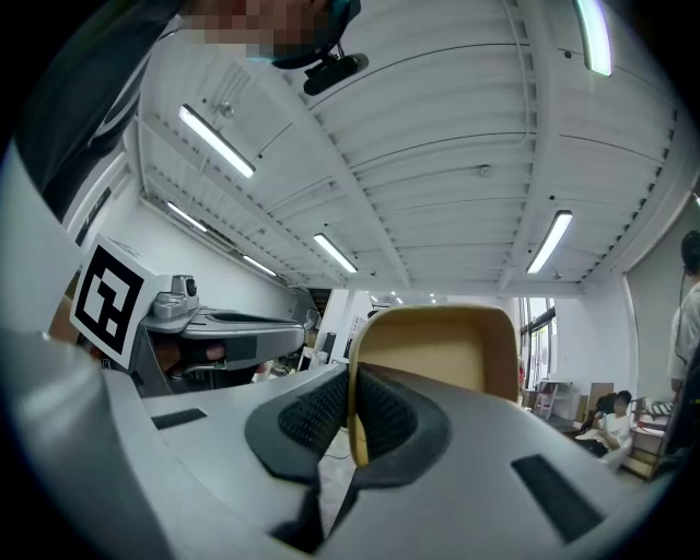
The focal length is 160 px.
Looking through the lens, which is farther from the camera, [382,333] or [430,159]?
[430,159]

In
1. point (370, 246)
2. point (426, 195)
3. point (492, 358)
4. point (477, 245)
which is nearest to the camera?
point (492, 358)

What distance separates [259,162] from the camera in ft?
7.175

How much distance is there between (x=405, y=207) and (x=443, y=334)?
2.599 metres

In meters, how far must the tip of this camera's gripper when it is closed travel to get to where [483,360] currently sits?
0.152

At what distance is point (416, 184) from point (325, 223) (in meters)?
1.922

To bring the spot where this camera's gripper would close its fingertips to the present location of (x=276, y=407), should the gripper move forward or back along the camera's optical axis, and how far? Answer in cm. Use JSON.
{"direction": "back", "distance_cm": 5.0}

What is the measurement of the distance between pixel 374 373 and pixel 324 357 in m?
4.888

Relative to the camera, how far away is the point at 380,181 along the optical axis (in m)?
2.057

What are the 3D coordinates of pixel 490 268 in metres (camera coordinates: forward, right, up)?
(2.905, 2.946, 0.236)

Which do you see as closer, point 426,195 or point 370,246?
point 426,195

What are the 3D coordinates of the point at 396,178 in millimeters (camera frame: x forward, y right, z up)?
(1952, 593, 1333)

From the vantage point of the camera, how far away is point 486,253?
2.598 metres

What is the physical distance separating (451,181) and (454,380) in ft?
7.766

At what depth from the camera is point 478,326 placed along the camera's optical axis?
5.47 inches

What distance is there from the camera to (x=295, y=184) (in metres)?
2.496

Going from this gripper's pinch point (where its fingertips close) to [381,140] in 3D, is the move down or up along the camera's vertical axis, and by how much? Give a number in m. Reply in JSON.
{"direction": "up", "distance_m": 1.636}

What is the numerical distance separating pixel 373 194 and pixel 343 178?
49.2 centimetres

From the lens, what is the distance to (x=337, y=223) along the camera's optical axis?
315.7 centimetres

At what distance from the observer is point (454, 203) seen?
78.63 inches

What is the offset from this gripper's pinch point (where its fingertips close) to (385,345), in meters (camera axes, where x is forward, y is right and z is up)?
(0.028, 0.036, -0.003)

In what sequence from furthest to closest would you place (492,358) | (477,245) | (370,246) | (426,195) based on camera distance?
1. (370,246)
2. (477,245)
3. (426,195)
4. (492,358)

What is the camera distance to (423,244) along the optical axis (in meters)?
2.970

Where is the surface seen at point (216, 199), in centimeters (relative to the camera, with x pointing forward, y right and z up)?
(323.5, -340.3, 201.3)

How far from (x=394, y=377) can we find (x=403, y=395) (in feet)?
0.055

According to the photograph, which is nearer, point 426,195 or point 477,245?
point 426,195

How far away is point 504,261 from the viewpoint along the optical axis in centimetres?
258.8
